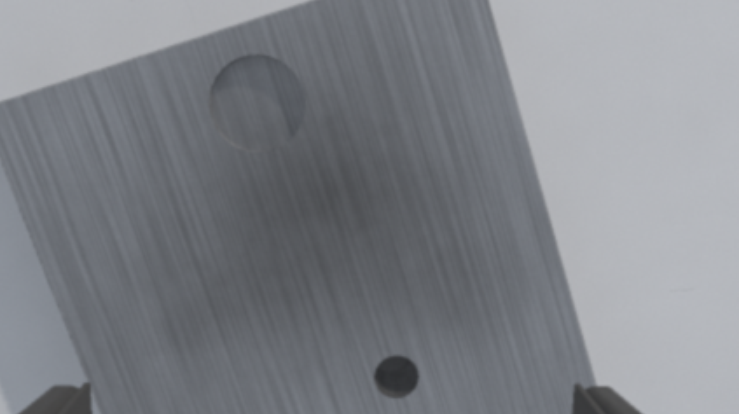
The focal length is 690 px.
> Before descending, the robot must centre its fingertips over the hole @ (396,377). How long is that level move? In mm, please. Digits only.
14
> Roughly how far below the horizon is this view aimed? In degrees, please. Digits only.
82
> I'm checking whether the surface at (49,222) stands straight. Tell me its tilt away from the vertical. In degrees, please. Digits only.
90
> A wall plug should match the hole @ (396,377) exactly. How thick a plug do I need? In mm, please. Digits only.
9
